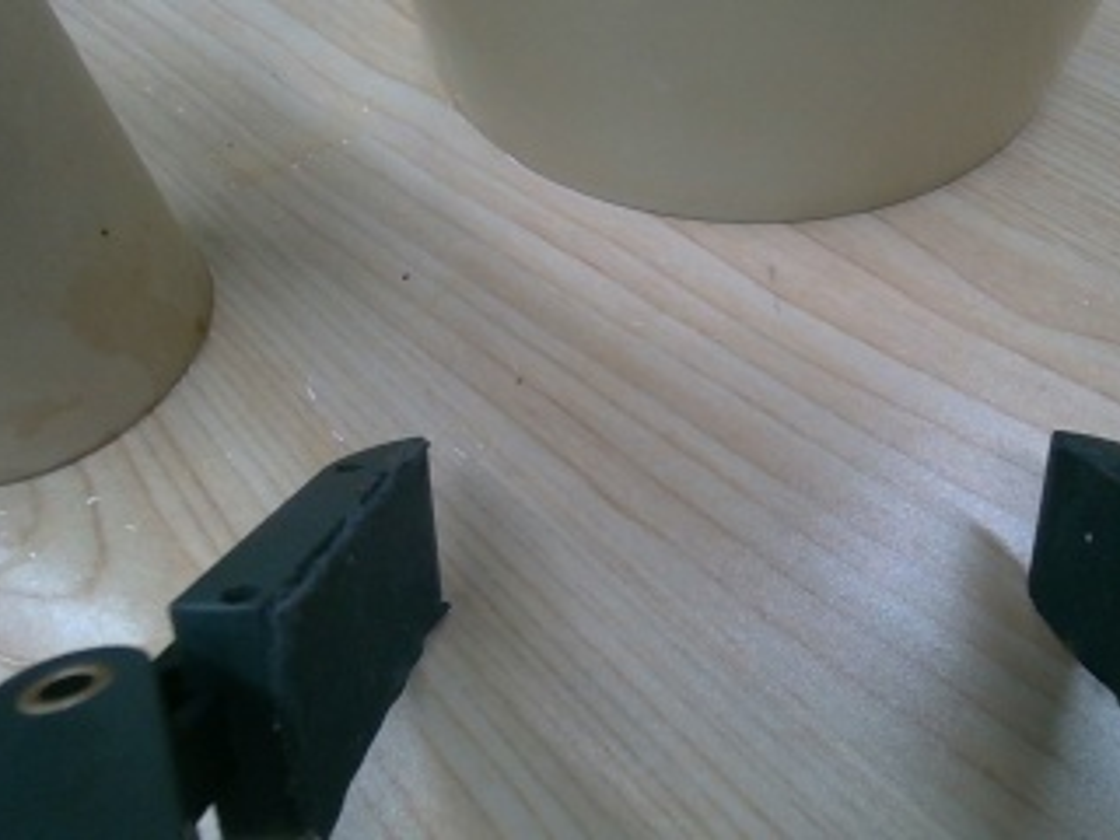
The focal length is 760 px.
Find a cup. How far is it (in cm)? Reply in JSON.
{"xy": [708, 110], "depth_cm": 11.3}
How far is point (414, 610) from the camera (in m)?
0.09
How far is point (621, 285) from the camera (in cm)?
12.7
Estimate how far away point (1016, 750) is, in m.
0.09
